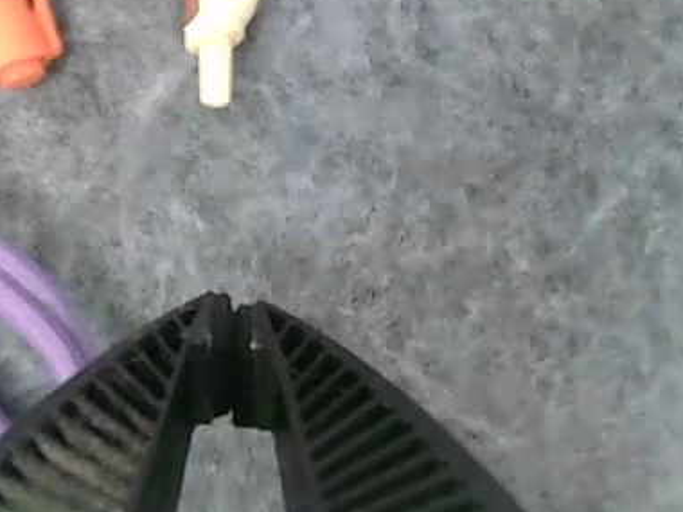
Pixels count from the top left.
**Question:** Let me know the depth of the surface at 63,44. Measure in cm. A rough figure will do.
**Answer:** The depth is 14 centimetres.

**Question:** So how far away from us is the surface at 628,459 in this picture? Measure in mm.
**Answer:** Close to 159 millimetres.

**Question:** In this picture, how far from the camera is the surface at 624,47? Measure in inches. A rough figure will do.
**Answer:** Depth: 6 inches.

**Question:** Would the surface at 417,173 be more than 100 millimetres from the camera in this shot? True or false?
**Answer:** True.

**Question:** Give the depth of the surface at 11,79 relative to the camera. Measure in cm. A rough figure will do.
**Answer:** The surface at 11,79 sits about 14 centimetres away.

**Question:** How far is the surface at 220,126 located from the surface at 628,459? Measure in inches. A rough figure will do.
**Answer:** It's about 4 inches.

